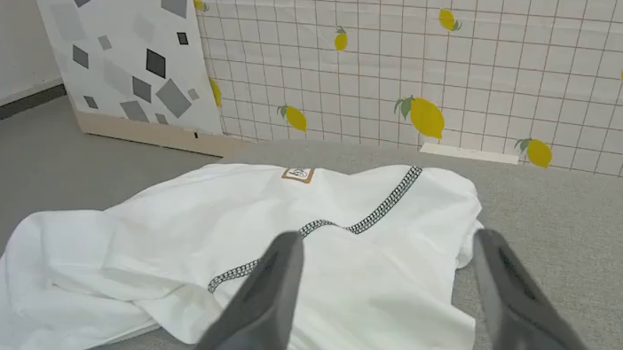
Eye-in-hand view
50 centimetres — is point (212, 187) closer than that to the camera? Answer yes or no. yes
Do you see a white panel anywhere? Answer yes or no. yes
